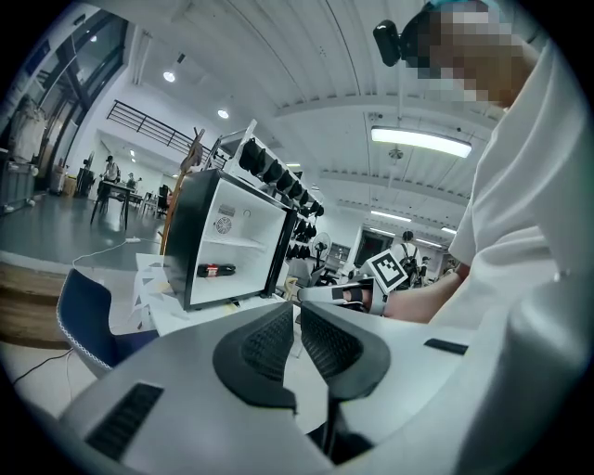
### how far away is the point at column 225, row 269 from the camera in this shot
around 631 millimetres

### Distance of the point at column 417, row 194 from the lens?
around 2432 millimetres

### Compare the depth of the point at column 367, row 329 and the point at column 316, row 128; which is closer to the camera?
the point at column 367, row 329

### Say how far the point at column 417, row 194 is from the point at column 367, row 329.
around 3647 millimetres

